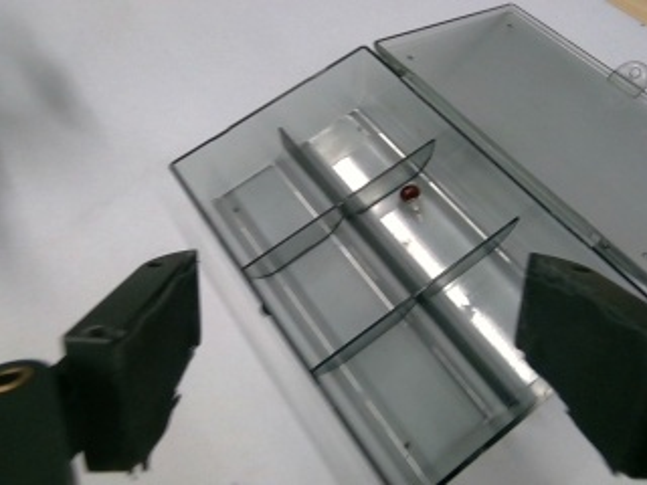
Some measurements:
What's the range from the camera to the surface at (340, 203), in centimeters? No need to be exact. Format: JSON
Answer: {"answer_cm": 22}
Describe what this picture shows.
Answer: A clear grey plastic box with dividers and an open lid sits on a white surface, with a small dark red item in one compartment and black gripper fingers at the edges.
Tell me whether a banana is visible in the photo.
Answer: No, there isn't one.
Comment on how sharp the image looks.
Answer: Slightly soft and a bit grainy.
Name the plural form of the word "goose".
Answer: The plural of "goose" is "geese".
